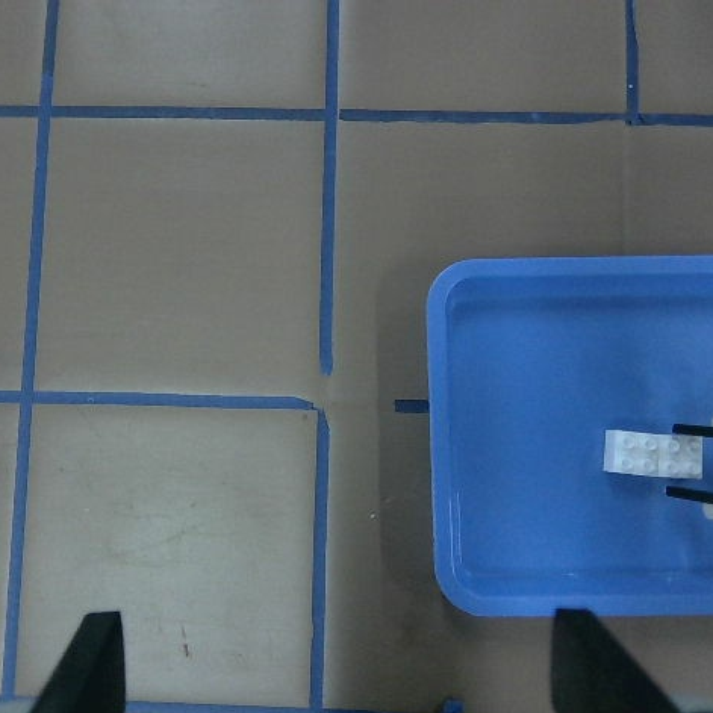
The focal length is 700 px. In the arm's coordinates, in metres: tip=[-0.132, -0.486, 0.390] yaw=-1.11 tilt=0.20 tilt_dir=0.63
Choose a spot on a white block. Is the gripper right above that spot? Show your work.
White block: pixel (632, 453)
Spot straight below the gripper: (320, 484)
Gap right in the picture: about 0.235 m
Gap up in the picture: about 0.024 m
Picture right, in the arm's axes = (cos(yaw), sin(yaw)) = (cos(-1.11), sin(-1.11)) = (0.445, -0.896)
Picture up, in the arm's axes = (-sin(yaw), cos(yaw)) = (0.896, 0.445)
Move = gap right * picture right + gap up * picture up = 0.235 * (0.445, -0.896) + 0.024 * (0.896, 0.445) = (0.126, -0.200) m
Goal = tip + move = (-0.132, -0.486) + (0.126, -0.200) = (-0.006, -0.686) m
Length of the move = sqrt(0.126^2 + (-0.200)^2) = 0.236 m
Lined up (within 0.02 m)? 0.236 >= 0.02, so no
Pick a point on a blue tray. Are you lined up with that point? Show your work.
Blue tray: pixel (553, 351)
Spot straight below the gripper: (320, 484)
Gap right in the picture: about 0.185 m
Gap up in the picture: about 0.103 m
Picture right, in the arm's axes = (cos(yaw), sin(yaw)) = (cos(-1.11), sin(-1.11)) = (0.445, -0.896)
Picture up, in the arm's axes = (-sin(yaw), cos(yaw)) = (0.896, 0.445)
Move = gap right * picture right + gap up * picture up = 0.185 * (0.445, -0.896) + 0.103 * (0.896, 0.445) = (0.175, -0.120) m
Goal = tip + move = (-0.132, -0.486) + (0.175, -0.120) = (0.043, -0.606) m
Length of the move = sqrt(0.175^2 + (-0.120)^2) = 0.212 m
Lined up (within 0.02 m)? 0.212 >= 0.02, so no
